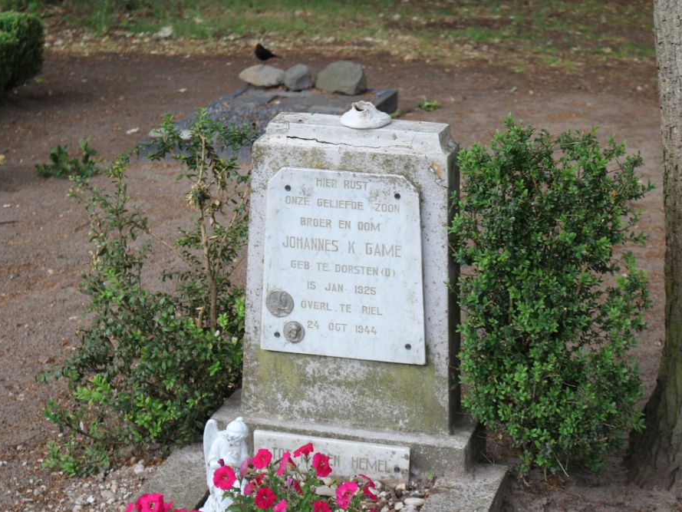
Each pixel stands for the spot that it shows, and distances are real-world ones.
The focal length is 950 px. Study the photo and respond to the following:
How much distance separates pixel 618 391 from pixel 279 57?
10239 millimetres

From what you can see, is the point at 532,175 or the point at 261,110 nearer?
the point at 532,175

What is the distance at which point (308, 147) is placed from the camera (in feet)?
11.3

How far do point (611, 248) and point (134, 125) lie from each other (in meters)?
7.69

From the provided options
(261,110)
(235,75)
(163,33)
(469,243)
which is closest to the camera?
(469,243)

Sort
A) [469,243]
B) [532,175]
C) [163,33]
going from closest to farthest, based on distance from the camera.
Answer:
[532,175] < [469,243] < [163,33]

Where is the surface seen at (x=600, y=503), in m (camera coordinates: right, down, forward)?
(0.99, 0.94, 3.63)

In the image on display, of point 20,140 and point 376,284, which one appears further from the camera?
point 20,140

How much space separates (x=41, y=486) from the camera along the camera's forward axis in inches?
151

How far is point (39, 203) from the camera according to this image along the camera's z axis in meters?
7.73

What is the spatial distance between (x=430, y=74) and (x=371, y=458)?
9080 millimetres

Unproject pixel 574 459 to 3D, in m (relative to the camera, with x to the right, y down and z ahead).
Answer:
(0.90, 0.78, 3.68)

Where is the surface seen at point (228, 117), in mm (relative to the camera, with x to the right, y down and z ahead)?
(-1129, -1390, 9495)

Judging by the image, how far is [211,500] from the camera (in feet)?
10.6

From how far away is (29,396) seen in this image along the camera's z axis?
4.65m

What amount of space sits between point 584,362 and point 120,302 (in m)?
1.79

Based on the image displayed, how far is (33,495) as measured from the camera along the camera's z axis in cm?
376

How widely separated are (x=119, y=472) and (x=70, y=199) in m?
4.32

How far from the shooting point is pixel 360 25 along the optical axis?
1441 centimetres

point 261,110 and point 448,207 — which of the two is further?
point 261,110

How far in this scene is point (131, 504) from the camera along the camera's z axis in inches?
123

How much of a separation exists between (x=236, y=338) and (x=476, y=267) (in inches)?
43.7

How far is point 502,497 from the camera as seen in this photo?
356 cm
